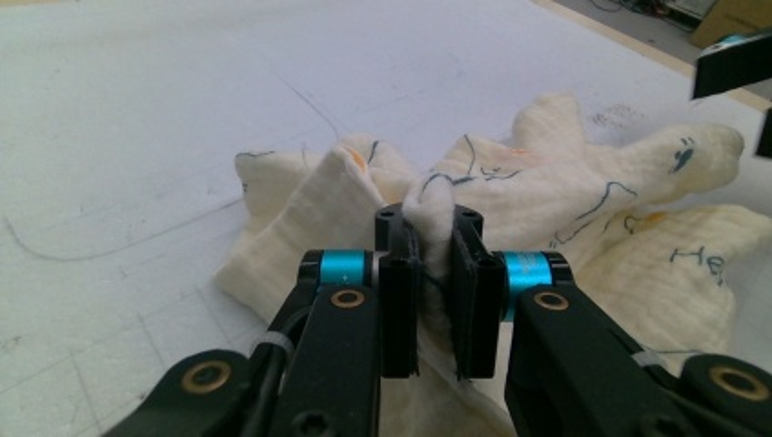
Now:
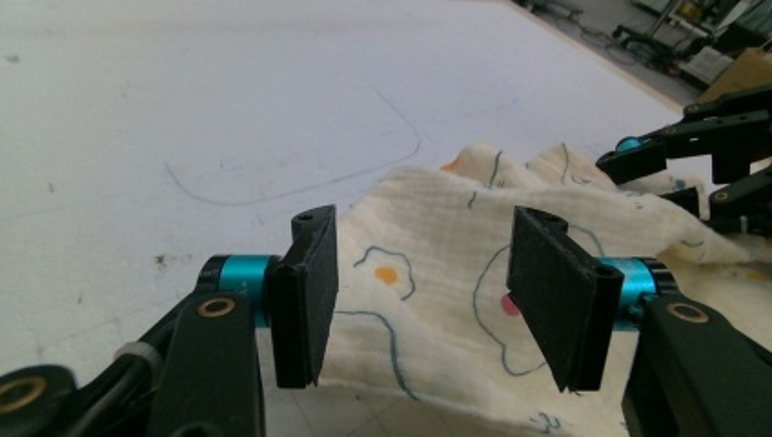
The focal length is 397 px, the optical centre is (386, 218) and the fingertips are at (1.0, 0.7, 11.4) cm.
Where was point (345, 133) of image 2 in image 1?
[245, 144]
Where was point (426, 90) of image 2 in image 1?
[352, 76]
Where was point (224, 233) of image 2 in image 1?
[72, 299]
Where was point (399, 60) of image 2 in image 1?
[322, 46]
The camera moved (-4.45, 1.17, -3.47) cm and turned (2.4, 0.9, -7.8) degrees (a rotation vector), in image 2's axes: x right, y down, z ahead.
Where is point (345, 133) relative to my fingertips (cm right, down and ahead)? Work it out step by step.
Same point in image 1: (245, 144)
Lens distortion: small
With the camera's turn undone = (245, 144) rotated by (-2.4, -0.9, 7.8) degrees = (249, 142)
Disparity in x = 249 − 345 = -96 px
Pixels from centre = 249 − 386 = -137 px
Depth = (focal length × move right − pixels from centre × move ahead) ÷ disparity = (397 × (-4.45) − (-137) × (-3.47)) ÷ (-96) = (-1766.65 − 475.39) ÷ (-96) = -2242.04 ÷ (-96) = 23.4 cm
Right of the camera = (x − centre x) × depth ÷ focal length = (345 − 386) × 23.4 ÷ 397 = -2.4 cm
Down from the camera = (y − centre y) × depth ÷ focal length = (133 − 218) × 23.4 ÷ 397 = -5.0 cm
From the fingertips = (right, down, depth) − fingertips = (-2.4, -5.0, 23.4) − (1.0, 0.7, 11.4) = (-3.4, -5.7, 12.0) cm
Is that point where the fingertips would close? no
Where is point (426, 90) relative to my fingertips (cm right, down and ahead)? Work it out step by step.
Same point in image 1: (352, 76)
Lens distortion: small
With the camera's turn undone = (352, 76) rotated by (-2.4, -0.9, 7.8) degrees = (364, 91)
Disparity in x = 364 − 426 = -62 px
Pixels from centre = 364 − 386 = -22 px
Depth = (focal length × move right − pixels from centre × move ahead) ÷ disparity = (397 × (-4.45) − (-22) × (-3.47)) ÷ (-62) = (-1766.65 − 76.34) ÷ (-62) = -1842.99 ÷ (-62) = 29.7 cm
Right of the camera = (x − centre x) × depth ÷ focal length = (426 − 386) × 29.7 ÷ 397 = 3.0 cm
Down from the camera = (y − centre y) × depth ÷ focal length = (90 − 218) × 29.7 ÷ 397 = -9.6 cm
From the fingertips = (right, down, depth) − fingertips = (3.0, -9.6, 29.7) − (1.0, 0.7, 11.4) = (2.0, -10.3, 18.3) cm
Is that point where the fingertips would close? no
